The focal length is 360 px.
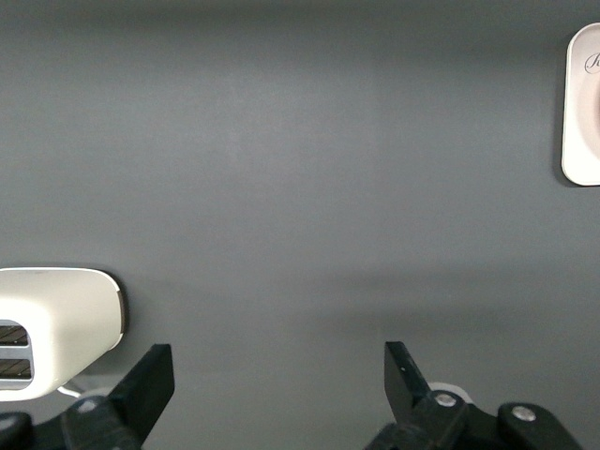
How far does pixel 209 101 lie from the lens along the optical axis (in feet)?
1.762

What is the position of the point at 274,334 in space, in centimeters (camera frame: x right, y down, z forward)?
(-4.6, 16.7, 57.6)

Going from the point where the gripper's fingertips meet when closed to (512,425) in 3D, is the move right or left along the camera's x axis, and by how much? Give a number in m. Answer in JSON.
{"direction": "right", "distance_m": 0.064}

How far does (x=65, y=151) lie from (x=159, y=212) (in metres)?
0.173

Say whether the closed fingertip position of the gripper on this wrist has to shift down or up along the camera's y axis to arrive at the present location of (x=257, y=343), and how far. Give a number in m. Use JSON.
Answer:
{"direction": "down", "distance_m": 0.121}

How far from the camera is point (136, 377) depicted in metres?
0.121

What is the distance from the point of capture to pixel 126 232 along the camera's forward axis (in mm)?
566

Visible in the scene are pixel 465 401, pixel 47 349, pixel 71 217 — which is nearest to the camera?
pixel 465 401

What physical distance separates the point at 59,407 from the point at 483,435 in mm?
727

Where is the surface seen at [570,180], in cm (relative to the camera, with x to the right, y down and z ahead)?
(39.2, -7.1, 52.7)

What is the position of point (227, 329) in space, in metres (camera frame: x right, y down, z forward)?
(-0.121, 0.160, 0.579)

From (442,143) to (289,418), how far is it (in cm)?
49.5

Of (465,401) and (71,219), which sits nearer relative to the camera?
(465,401)

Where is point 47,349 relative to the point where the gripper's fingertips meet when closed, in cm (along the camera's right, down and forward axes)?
(-29.1, 7.9, 26.0)

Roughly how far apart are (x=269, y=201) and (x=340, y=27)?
0.270m

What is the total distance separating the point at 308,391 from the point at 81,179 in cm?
49.1

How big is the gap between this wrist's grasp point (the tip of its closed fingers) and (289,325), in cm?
41.9

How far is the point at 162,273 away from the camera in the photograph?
572mm

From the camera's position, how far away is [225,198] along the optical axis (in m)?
0.553

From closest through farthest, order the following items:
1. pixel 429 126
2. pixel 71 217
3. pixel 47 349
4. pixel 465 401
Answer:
pixel 465 401, pixel 47 349, pixel 429 126, pixel 71 217

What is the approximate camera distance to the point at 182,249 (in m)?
0.566

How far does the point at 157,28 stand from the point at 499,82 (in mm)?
503

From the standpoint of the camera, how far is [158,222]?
1.844 ft

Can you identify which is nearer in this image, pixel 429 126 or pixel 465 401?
pixel 465 401

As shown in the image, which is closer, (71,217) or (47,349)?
(47,349)

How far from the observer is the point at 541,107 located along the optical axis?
0.519 meters

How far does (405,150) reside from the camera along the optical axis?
534 mm
